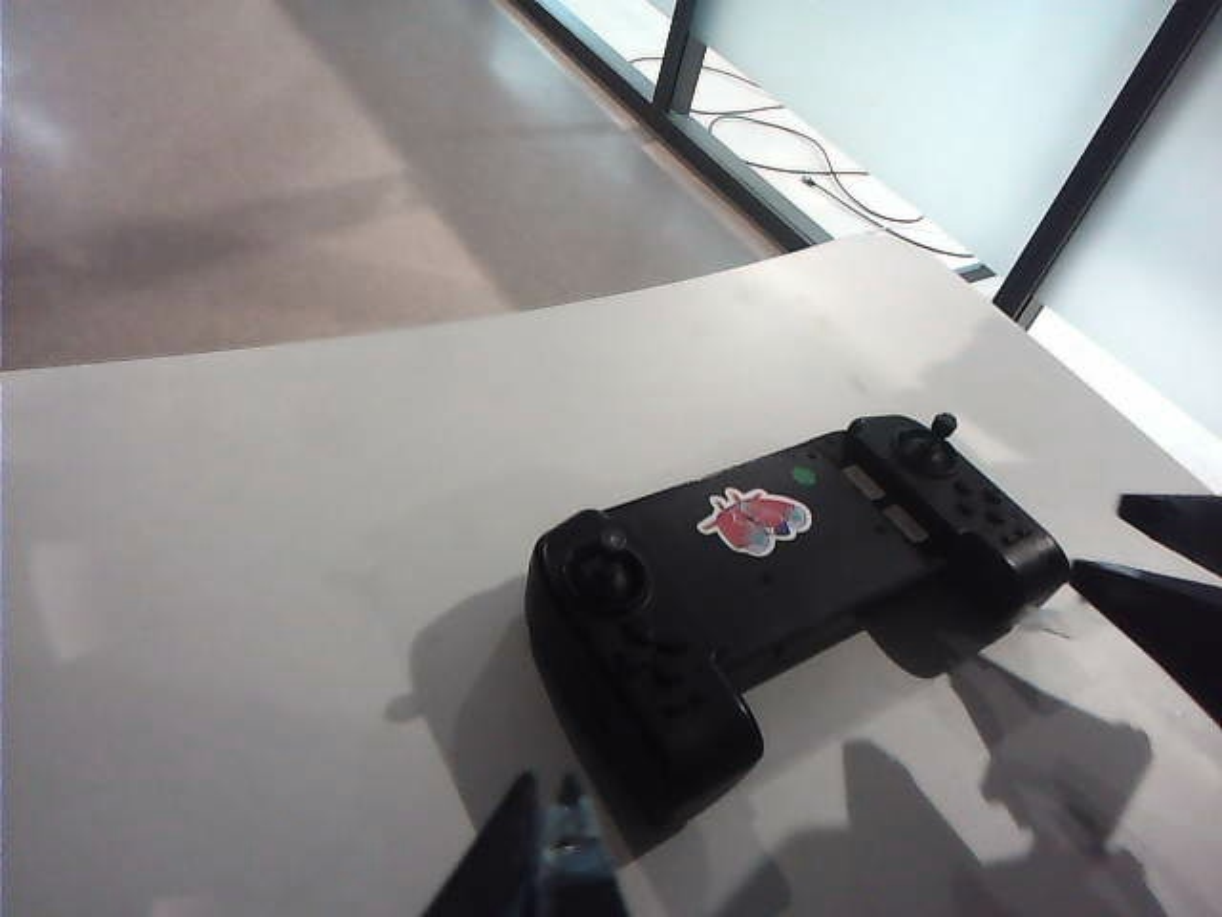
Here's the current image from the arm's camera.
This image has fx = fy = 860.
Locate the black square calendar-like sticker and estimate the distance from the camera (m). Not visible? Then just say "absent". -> absent
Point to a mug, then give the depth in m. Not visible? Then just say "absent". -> absent
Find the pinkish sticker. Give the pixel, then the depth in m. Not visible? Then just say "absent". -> (755,518), 0.347 meters
